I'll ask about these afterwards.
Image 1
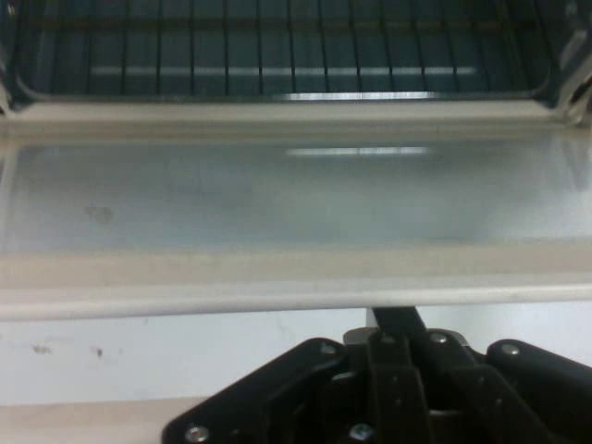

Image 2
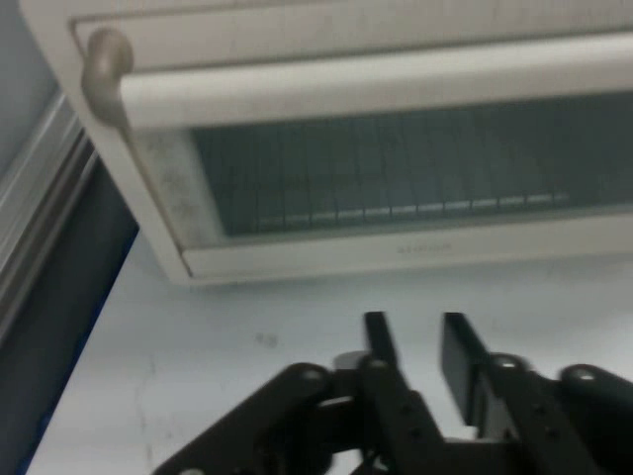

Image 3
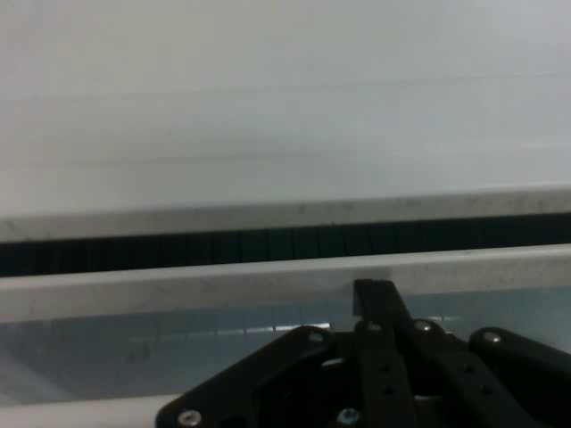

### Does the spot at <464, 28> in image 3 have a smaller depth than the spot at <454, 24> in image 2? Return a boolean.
true

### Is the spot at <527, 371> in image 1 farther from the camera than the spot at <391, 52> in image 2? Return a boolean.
false

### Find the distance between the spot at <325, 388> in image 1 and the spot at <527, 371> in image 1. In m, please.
approx. 0.046 m

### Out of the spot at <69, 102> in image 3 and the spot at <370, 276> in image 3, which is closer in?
the spot at <370, 276> in image 3

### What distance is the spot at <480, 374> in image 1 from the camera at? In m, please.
approx. 0.114 m

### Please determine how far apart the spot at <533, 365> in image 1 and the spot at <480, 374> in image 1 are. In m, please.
approx. 0.020 m

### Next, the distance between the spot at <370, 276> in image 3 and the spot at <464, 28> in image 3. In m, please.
approx. 0.126 m

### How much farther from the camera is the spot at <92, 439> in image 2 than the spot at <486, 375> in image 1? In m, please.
0.349 m

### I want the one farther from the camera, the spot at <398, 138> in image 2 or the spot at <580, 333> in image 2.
the spot at <580, 333> in image 2

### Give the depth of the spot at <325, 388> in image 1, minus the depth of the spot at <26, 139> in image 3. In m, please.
-0.069 m

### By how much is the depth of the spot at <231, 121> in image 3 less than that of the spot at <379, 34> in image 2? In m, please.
0.103 m

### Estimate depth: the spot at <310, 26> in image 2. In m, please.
approx. 0.299 m

